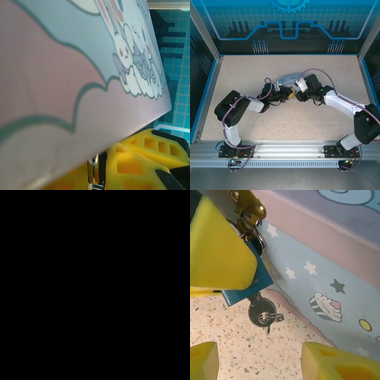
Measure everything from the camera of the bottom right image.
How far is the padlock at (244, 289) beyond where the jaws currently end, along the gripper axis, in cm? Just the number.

1.9

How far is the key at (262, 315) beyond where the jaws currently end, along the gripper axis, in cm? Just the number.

1.8

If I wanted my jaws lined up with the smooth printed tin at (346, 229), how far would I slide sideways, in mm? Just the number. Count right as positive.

28

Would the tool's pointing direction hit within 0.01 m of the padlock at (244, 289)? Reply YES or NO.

NO

